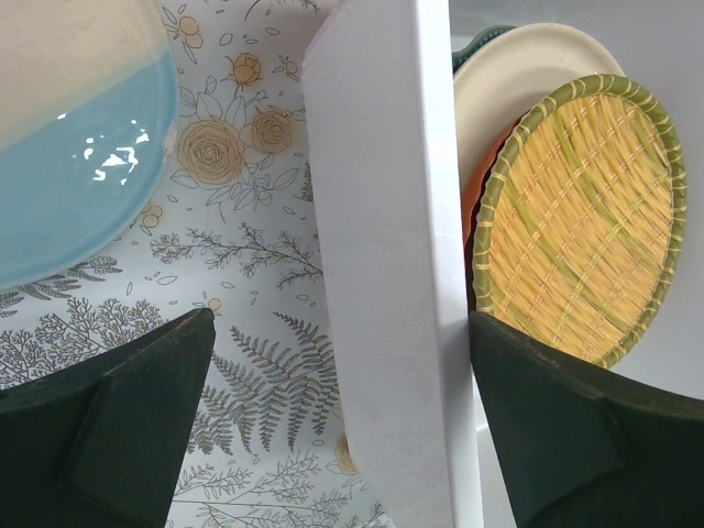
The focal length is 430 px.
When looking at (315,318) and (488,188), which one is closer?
(488,188)

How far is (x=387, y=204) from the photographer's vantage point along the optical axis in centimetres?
16.1

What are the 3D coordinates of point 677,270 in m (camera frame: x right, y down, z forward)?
(0.241, 0.001, 0.307)

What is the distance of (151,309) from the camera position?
25.3 cm

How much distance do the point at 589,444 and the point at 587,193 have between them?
218 millimetres

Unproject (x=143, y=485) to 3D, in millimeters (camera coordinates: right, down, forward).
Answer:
(-46, 51, 99)

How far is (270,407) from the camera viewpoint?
29.3 cm

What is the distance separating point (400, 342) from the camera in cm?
16.9

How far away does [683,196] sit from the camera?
0.905 ft

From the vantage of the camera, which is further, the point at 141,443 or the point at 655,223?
the point at 655,223

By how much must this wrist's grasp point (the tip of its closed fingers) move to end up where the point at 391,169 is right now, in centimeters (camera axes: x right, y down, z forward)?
(1.8, -5.3, 0.4)

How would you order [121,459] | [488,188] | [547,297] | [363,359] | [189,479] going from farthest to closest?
1. [189,479]
2. [547,297]
3. [363,359]
4. [488,188]
5. [121,459]

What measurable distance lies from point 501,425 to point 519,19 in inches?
11.43

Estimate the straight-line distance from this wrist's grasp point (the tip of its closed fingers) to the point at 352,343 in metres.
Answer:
0.10

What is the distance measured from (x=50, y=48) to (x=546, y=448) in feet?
0.90

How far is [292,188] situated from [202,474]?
195 mm

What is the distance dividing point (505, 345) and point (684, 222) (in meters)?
0.25

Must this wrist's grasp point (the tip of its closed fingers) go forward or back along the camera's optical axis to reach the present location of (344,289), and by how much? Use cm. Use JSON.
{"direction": "forward", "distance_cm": 8.9}

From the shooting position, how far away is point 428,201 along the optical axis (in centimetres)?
13.1

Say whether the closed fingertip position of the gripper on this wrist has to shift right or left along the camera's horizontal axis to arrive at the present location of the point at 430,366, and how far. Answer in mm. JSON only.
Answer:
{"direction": "right", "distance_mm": 31}

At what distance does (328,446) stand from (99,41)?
0.960ft

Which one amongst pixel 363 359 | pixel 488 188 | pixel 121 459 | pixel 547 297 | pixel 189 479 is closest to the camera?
pixel 121 459

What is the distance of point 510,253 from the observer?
230mm

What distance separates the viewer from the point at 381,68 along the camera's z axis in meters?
0.15

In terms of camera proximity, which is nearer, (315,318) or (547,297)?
(547,297)

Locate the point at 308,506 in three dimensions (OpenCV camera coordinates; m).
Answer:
(-0.026, 0.176, 0.315)

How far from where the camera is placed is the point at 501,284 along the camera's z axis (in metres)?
0.23
